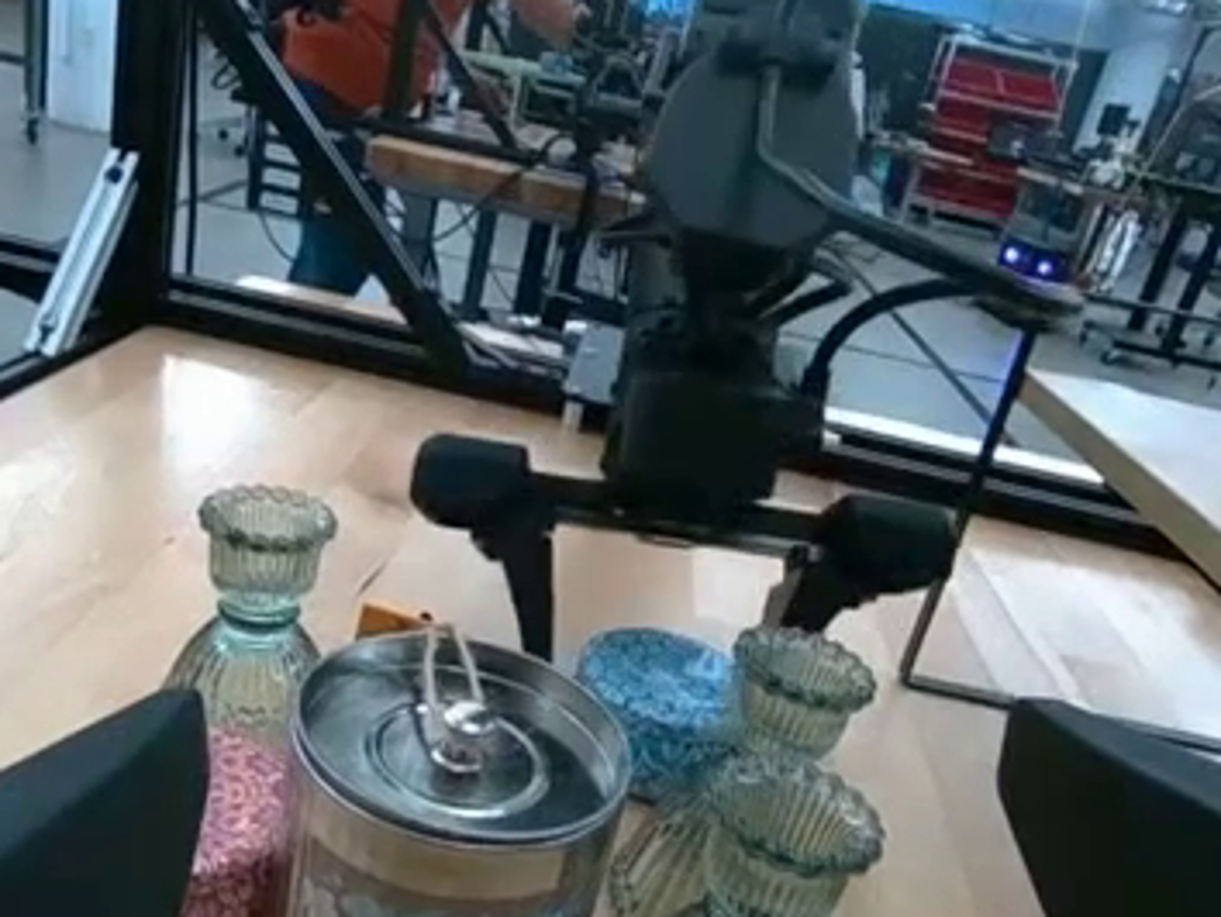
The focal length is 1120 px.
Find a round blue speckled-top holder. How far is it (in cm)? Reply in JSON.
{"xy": [660, 677], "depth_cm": 39.1}
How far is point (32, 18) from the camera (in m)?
4.225
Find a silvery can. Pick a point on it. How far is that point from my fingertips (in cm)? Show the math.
Where the fingertips would meet: pixel (620, 753), depth: about 10.9 cm
Silvery can: pixel (460, 753), depth: about 22.9 cm
Ahead = object depth - fingertip depth = 22.9 - 10.9 = 12.0 cm
Right of the fingertips: about -2.1 cm
Down from the fingertips: about 2.0 cm
Total distance = sqrt(ahead^2 + right^2 + down^2) = sqrt(12.0^2 + (-2.1)^2 + 2.0^2) = 12.3 cm
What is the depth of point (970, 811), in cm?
42.0
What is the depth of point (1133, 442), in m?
0.363
